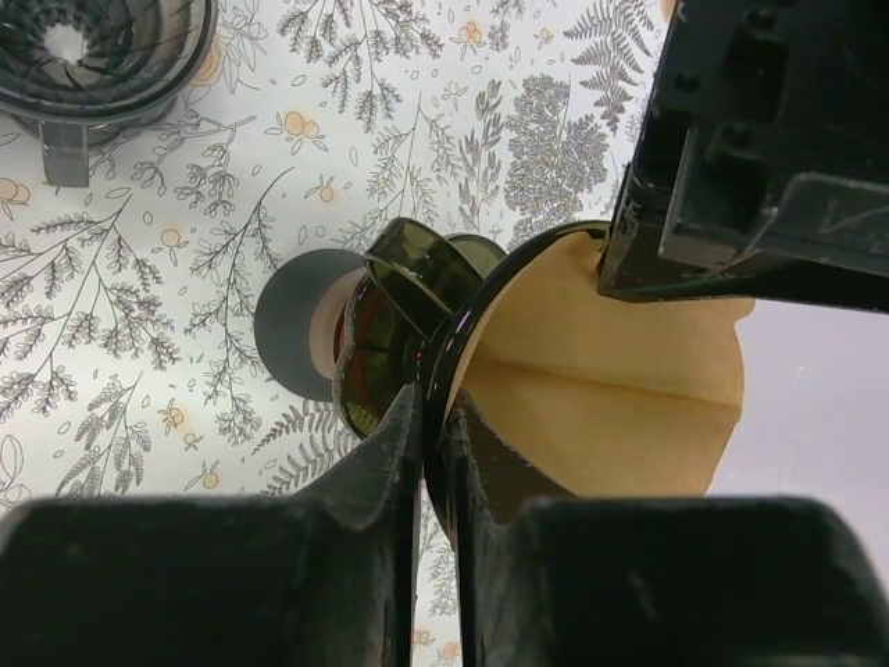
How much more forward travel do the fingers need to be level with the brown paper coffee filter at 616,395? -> 1.7 cm.
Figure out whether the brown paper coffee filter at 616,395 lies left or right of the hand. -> Right.
